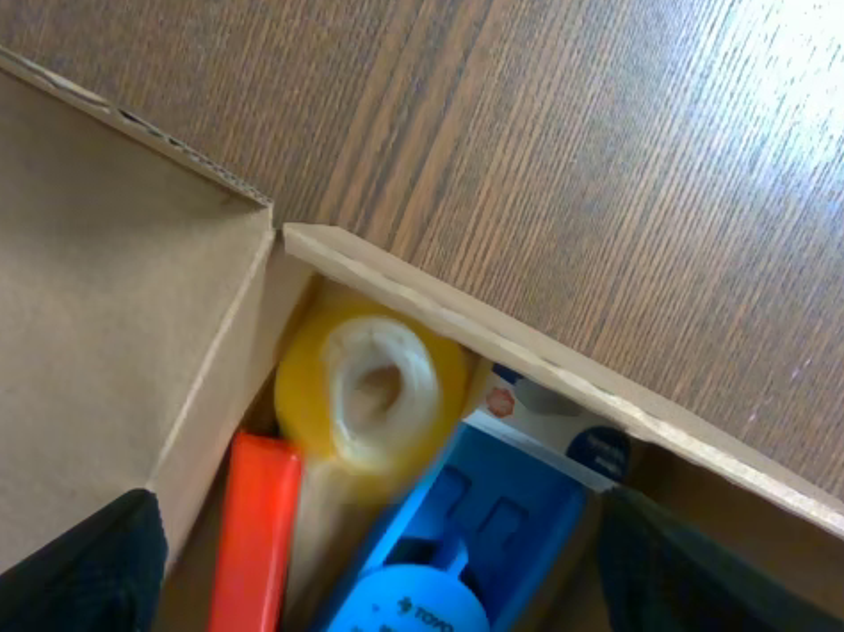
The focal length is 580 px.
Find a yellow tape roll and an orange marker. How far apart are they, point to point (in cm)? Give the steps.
Yellow tape roll: pixel (369, 387), depth ≈ 19.1 cm
Orange marker: pixel (253, 534), depth ≈ 17.5 cm
Gap in the image plane ≈ 5.5 cm
Depth gap = 19.1 - 17.5 = 1.6 cm
Distance = sqrt(gap in the image plane^2 + depth gap^2) = sqrt(5.5^2 + 1.6^2) = 5.7 cm
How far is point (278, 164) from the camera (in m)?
0.19
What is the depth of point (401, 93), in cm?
18.9
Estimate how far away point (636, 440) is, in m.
0.19
